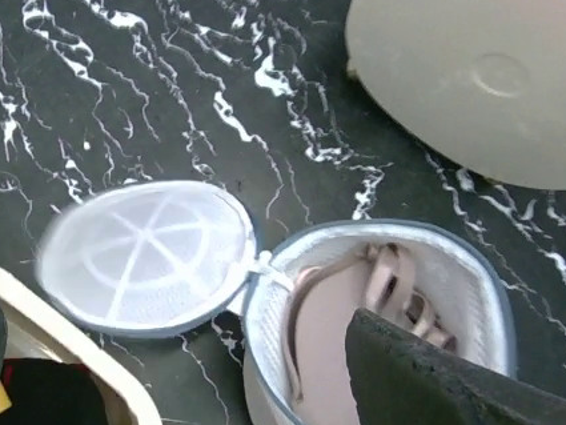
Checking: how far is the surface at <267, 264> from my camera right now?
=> 38.2 cm
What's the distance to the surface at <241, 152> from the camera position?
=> 49.7 cm
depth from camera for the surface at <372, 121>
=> 53.8 cm
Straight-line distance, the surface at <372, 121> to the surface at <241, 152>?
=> 12.3 cm
